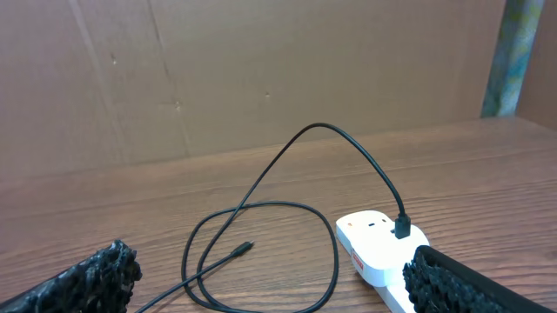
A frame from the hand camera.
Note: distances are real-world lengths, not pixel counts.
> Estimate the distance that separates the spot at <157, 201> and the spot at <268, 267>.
Roughly 259mm in a straight line.
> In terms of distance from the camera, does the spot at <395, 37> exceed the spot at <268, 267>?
yes
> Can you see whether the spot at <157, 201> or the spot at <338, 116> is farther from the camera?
The spot at <338, 116> is deeper.
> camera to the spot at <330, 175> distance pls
The camera is 488mm from the spot at <330, 175>.
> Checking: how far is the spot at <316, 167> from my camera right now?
Approximately 520mm.
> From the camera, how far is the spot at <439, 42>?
The depth is 556mm.
